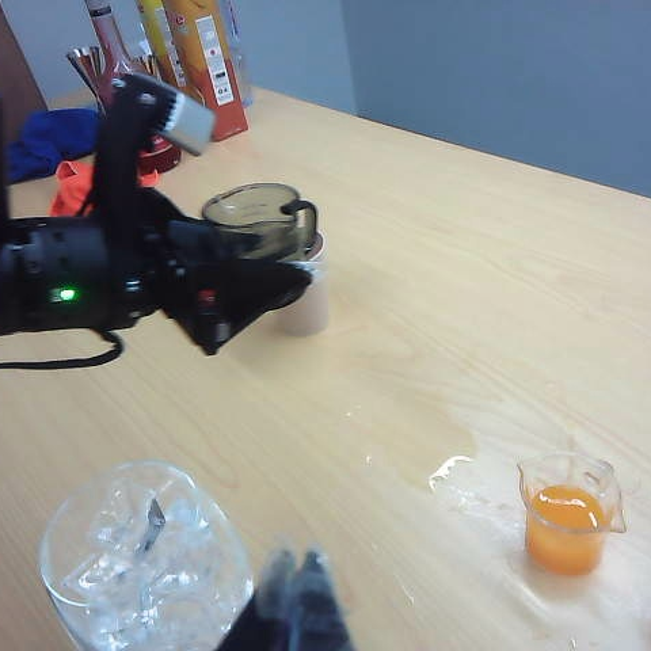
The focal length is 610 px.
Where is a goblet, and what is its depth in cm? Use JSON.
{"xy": [148, 562], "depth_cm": 26.5}
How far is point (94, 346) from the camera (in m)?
0.658
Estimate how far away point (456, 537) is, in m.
0.436
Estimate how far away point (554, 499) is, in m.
0.407
